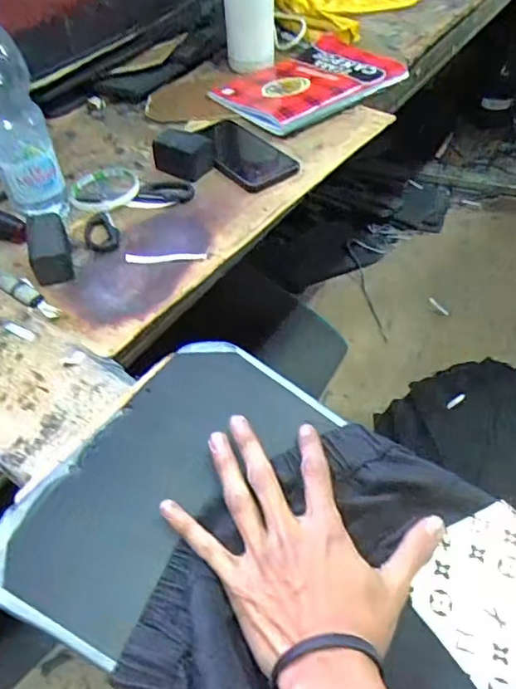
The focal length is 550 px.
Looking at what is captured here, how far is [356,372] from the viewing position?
4.707ft

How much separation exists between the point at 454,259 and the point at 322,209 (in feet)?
1.436

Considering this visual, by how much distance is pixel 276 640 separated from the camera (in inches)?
12.72

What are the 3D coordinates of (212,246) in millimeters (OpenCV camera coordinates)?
(-49, -107, 596)

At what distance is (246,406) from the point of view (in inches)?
17.70

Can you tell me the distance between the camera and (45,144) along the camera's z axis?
590mm

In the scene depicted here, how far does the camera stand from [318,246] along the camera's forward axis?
5.424 feet

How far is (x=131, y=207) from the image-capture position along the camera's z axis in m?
0.642

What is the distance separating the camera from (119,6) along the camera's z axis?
3.211 ft

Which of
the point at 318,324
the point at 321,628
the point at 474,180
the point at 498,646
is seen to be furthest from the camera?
the point at 474,180

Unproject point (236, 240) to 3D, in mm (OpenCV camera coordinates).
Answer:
(-23, -115, 602)

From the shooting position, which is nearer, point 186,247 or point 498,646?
point 498,646

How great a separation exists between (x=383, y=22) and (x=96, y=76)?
19.92 inches

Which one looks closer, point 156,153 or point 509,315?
point 156,153

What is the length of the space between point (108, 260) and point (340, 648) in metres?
0.435

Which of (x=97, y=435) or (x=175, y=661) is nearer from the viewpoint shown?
(x=175, y=661)

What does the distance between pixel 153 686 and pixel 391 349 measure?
48.31 inches

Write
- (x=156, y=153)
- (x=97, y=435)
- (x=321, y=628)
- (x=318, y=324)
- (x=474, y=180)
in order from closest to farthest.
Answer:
(x=321, y=628) < (x=97, y=435) < (x=156, y=153) < (x=318, y=324) < (x=474, y=180)

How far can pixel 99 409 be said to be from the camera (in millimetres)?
463

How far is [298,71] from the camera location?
0.818m

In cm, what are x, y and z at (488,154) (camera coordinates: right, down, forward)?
(80.1, -66.0, 190.5)

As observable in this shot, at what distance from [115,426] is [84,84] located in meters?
0.593

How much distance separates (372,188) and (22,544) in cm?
156.5
